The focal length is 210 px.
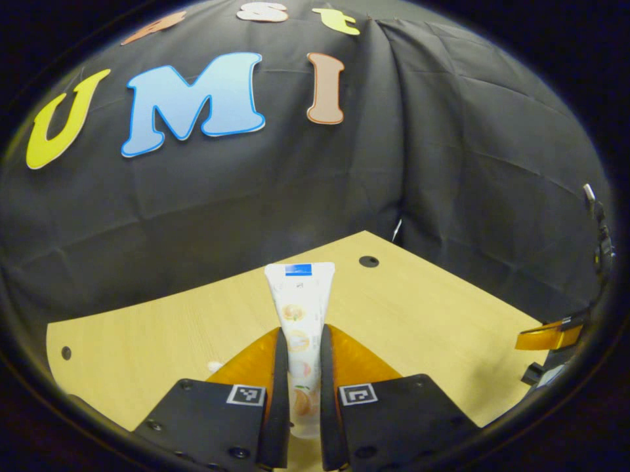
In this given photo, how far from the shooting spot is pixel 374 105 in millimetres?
651

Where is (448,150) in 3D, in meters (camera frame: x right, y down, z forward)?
(0.515, -0.370, 0.620)

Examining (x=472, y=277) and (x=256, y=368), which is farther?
(x=472, y=277)

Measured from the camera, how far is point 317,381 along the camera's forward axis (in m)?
0.11

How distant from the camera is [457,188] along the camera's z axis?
71.7cm

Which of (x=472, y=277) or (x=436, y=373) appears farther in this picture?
(x=472, y=277)

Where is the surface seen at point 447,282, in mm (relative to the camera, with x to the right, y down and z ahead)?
(342, 132, 451)

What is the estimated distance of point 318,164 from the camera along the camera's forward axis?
25.64 inches

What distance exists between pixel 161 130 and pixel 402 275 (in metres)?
0.76

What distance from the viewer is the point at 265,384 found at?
70 millimetres

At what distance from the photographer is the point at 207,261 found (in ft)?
1.82

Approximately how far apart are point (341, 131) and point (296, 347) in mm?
735

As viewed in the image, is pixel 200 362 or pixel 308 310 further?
pixel 200 362

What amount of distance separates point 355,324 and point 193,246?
475 millimetres

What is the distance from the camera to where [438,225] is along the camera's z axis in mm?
752

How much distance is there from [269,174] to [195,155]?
223mm

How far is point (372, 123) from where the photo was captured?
0.69 metres

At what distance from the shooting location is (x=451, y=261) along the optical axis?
756mm

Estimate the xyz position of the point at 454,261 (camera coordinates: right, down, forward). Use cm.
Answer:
(59.6, 12.1, 74.7)

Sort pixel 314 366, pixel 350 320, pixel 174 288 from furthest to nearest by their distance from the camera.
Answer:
pixel 174 288
pixel 350 320
pixel 314 366

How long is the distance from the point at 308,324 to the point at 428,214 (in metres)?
0.83

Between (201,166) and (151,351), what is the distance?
1.676 feet

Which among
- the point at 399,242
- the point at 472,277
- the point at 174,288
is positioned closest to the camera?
the point at 174,288
